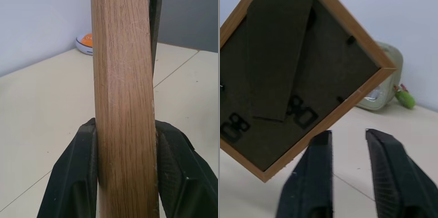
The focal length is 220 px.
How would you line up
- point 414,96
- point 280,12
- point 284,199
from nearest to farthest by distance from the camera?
1. point 284,199
2. point 280,12
3. point 414,96

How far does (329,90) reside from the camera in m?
0.196

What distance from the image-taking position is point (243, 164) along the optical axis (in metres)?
0.231

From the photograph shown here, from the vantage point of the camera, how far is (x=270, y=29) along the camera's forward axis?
0.596ft

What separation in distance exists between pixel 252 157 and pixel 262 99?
0.067 meters

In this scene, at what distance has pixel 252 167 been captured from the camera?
0.231 metres

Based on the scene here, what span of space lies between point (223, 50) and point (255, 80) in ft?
0.129

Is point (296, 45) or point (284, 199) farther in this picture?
point (296, 45)

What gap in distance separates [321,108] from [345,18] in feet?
0.252

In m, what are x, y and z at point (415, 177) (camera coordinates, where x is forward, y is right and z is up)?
(0.065, 0.025, -0.020)

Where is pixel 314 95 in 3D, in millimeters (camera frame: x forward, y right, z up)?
(199, -13, 12)

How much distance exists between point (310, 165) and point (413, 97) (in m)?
0.624

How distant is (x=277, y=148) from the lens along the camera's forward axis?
221 millimetres

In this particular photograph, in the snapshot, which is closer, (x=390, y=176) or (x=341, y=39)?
(x=390, y=176)

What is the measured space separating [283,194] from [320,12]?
0.497ft

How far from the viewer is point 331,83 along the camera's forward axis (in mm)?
194

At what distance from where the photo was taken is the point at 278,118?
0.207m

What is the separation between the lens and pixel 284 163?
225 mm

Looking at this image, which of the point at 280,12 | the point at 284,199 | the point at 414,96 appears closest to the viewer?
the point at 284,199

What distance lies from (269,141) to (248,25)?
0.107m

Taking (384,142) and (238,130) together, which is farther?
(238,130)

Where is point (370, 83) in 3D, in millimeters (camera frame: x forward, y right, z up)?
(188, 35, 21)

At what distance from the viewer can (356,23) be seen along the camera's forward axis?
17.7 centimetres
